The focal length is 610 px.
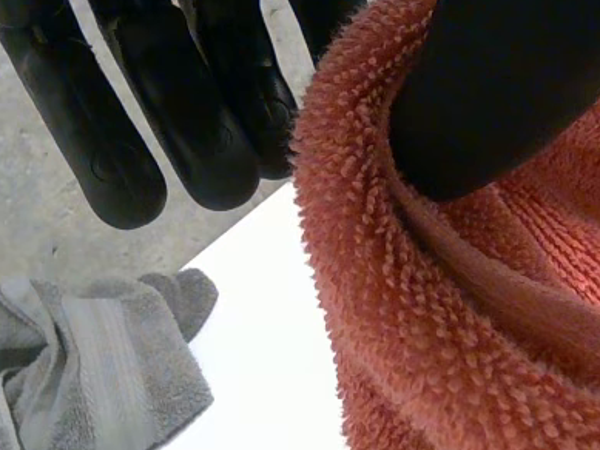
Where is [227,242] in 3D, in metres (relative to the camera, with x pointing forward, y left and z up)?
(0.648, 0.078, -0.019)

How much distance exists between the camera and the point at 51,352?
42.5 cm

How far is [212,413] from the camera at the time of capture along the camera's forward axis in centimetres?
38.8

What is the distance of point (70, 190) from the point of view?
0.608 meters

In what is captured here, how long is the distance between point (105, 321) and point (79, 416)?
67 mm

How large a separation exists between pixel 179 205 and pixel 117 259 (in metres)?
0.087

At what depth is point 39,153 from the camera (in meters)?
0.590

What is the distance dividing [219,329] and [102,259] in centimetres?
20.7

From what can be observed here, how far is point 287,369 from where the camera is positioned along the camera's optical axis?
15.25 inches

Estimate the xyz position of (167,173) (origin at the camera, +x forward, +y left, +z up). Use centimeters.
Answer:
(65.0, 14.3, 5.6)

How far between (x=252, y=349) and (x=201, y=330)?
0.275 feet

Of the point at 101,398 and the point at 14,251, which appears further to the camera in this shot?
the point at 14,251

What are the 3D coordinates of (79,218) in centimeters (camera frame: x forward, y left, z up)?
(61.5, 22.6, 0.7)

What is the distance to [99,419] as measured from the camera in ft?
1.202

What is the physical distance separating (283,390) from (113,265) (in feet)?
1.084

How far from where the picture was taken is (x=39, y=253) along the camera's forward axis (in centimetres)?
60.3

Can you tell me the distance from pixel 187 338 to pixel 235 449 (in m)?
0.160

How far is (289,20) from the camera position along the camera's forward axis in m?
0.685

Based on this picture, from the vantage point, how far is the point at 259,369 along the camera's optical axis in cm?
40.4
